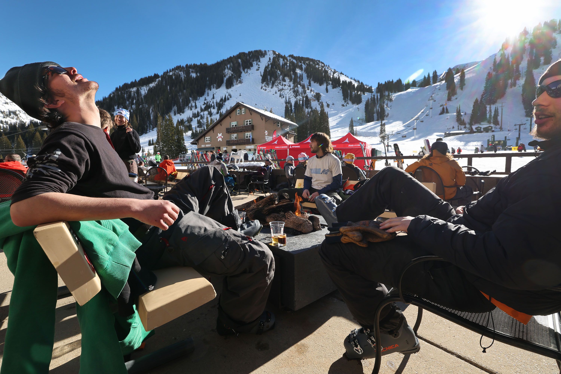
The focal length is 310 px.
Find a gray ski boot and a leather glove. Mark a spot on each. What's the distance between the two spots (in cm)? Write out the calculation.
Gray ski boot: at (388, 342), depth ≈ 111.6 cm
Leather glove: at (366, 231), depth ≈ 109.3 cm
Offset across the image ≈ 41.6 cm
Depth offset = 111.6 - 109.3 = 2.3 cm
Distance = √(offset across the image² + depth offset²) = √(41.6² + 2.3²) = 41.7 cm
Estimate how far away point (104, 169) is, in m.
0.936
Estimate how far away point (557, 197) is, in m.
0.795
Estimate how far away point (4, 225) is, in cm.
85.8
